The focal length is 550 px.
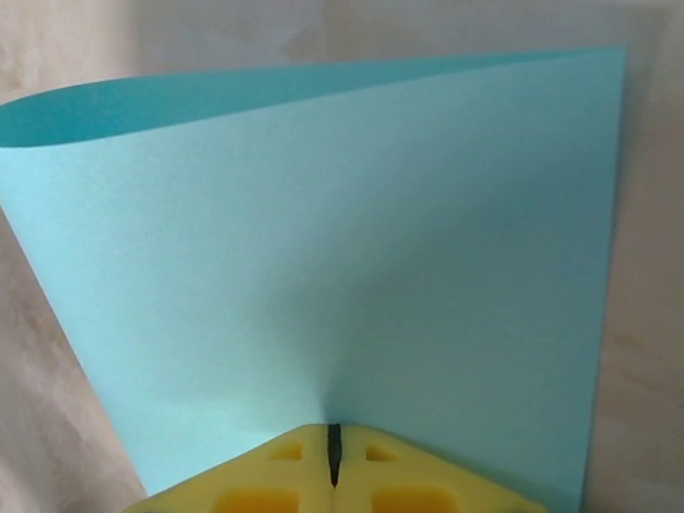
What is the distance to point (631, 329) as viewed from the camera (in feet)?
0.199

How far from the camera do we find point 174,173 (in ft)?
0.251

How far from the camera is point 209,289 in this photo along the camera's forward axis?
8.4 centimetres

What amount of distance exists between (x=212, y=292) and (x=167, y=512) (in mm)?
32

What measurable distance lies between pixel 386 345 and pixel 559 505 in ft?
0.101

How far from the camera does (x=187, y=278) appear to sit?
0.279 ft

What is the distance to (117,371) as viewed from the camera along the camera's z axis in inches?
4.18

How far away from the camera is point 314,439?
0.084 meters

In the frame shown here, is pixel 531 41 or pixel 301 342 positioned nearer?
pixel 531 41

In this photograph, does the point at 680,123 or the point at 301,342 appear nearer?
the point at 680,123

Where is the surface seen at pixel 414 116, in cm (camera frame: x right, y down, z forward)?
(0.8, -1.5, 6.0)

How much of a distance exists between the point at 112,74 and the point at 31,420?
153 mm

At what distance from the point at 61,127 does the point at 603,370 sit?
0.087 meters

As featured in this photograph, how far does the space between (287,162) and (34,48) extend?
0.089 meters

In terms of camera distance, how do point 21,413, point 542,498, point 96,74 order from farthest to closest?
point 21,413 > point 96,74 > point 542,498

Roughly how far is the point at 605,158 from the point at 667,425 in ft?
0.102

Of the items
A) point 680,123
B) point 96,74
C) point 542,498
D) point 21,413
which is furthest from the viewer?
point 21,413

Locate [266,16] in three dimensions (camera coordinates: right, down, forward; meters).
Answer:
(-0.011, -0.035, 0.079)

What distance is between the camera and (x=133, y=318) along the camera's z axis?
0.095 metres

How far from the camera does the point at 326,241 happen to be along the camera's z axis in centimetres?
7.2

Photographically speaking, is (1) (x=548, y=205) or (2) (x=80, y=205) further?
(2) (x=80, y=205)

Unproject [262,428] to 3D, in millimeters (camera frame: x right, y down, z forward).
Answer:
(-14, 30, 95)

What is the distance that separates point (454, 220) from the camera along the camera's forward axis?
0.209 ft
